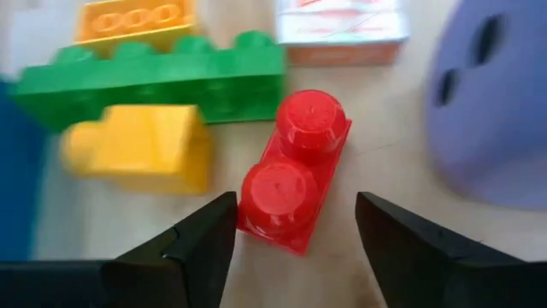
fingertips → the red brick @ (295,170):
2.0 centimetres
